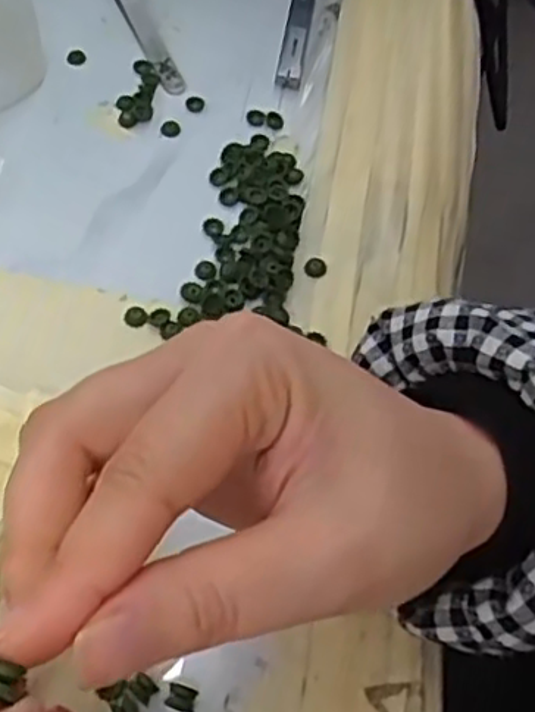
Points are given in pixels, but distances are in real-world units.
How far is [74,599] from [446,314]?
15.0 centimetres

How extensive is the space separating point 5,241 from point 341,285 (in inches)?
5.07

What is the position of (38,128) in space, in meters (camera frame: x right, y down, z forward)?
(-0.096, -0.096, 0.346)

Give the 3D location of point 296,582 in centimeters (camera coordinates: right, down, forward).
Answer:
(0.5, 4.6, 17.9)

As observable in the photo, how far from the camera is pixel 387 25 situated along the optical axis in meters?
0.39

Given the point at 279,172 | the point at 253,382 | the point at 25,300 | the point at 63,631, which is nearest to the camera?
the point at 63,631

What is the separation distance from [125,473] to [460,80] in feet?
0.96

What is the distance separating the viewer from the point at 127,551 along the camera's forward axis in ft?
0.55

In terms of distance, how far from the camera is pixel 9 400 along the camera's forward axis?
25.1 cm

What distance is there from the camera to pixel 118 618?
0.537ft

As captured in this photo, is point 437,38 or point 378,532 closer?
point 378,532

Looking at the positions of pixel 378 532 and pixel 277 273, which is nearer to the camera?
pixel 378 532

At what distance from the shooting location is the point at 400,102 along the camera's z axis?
14.53 inches

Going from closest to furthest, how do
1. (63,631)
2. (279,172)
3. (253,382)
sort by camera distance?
(63,631) < (253,382) < (279,172)

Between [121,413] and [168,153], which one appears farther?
[168,153]

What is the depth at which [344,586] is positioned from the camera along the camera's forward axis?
18.3 centimetres

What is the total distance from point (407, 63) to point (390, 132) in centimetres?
4.4

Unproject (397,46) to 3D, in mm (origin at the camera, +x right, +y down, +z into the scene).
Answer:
(59, -142, 387)

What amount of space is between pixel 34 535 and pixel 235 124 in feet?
0.76

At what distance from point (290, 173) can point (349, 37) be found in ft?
0.29

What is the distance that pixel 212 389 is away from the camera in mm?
184

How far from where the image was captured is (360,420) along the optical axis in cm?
19.7

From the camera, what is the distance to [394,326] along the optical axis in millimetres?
279
